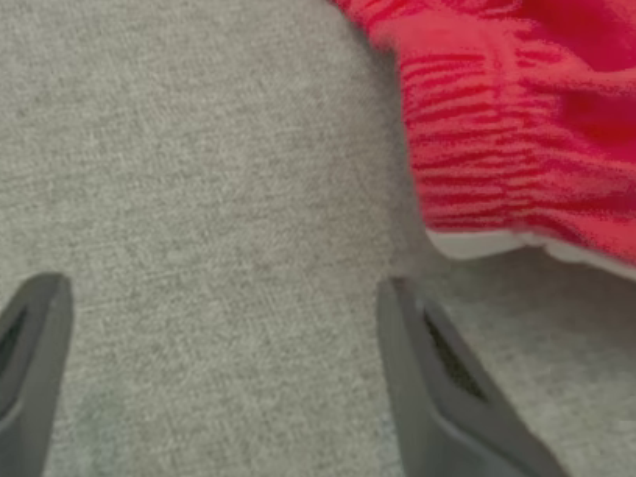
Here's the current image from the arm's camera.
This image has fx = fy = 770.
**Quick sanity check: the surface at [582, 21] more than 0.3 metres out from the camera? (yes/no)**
No.

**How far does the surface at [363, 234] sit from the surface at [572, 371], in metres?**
It comes to 0.043 metres.

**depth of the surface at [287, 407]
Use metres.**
It's 0.124 metres away.

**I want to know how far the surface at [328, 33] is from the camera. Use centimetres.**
Roughly 18.6 centimetres from the viewpoint.

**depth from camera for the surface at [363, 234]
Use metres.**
Roughly 0.148 metres from the viewpoint.

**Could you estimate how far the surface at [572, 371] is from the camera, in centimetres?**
The surface at [572, 371] sits about 13.6 centimetres away.

